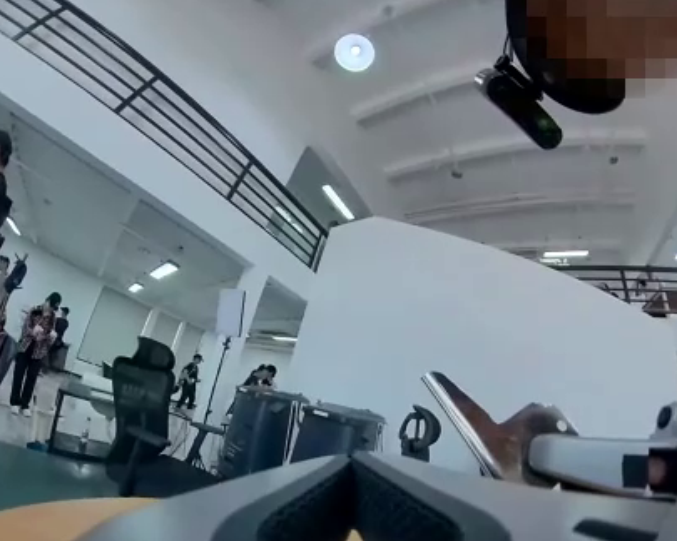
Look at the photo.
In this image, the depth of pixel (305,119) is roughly 399.7 cm.
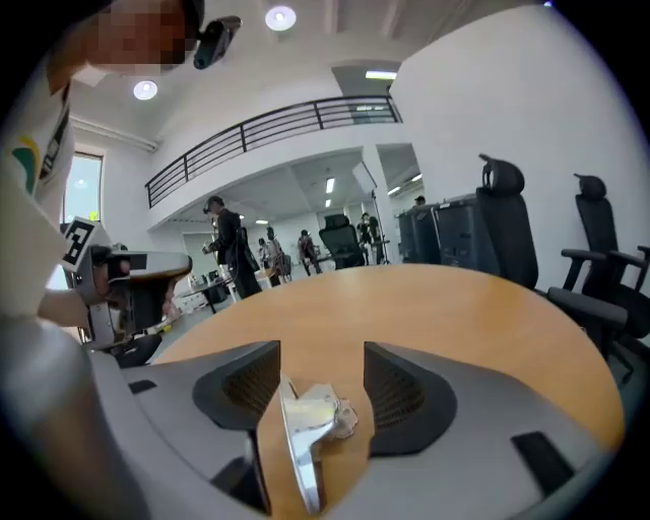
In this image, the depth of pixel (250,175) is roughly 230.3 cm.
